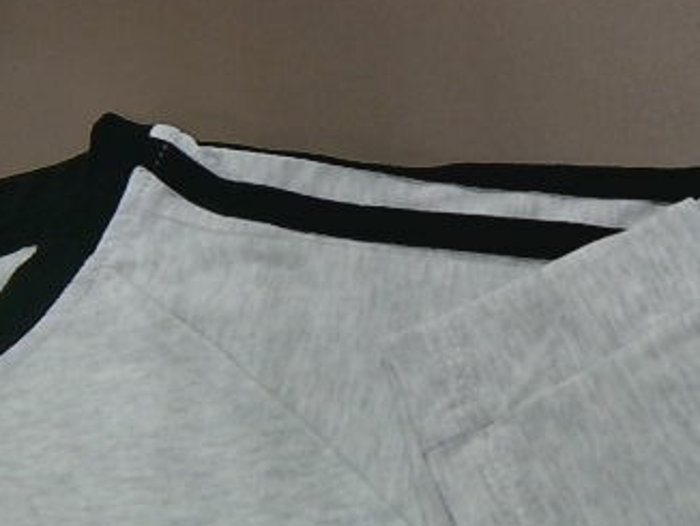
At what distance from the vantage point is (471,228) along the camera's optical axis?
29.0 centimetres

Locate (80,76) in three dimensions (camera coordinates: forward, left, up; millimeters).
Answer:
(370, 96, 68)

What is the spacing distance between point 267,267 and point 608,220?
0.105 metres

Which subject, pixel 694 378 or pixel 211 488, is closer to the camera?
pixel 694 378

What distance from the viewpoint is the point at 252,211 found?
317 millimetres

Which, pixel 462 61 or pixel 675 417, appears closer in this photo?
pixel 675 417

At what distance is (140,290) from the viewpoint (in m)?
0.323

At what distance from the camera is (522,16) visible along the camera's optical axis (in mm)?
315

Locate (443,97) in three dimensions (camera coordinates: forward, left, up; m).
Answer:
(0.314, -0.030, 0.053)

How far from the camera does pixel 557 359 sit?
264 mm

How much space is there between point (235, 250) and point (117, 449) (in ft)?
0.220

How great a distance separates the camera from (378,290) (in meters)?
0.294

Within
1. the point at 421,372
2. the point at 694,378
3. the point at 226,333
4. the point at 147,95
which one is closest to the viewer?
the point at 694,378

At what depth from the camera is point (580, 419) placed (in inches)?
10.14

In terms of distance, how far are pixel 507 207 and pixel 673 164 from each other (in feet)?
0.164

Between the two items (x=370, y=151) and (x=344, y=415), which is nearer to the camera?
(x=344, y=415)

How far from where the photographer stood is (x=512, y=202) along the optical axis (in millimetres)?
289

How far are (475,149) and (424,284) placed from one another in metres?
0.047

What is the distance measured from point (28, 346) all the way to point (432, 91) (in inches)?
5.94

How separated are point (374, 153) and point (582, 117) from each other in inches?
2.65

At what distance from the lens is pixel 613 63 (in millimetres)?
297

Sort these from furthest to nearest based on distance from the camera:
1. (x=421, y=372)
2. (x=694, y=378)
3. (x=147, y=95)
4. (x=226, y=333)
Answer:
1. (x=147, y=95)
2. (x=226, y=333)
3. (x=421, y=372)
4. (x=694, y=378)

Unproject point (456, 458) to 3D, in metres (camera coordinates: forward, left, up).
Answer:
(0.265, -0.028, -0.052)
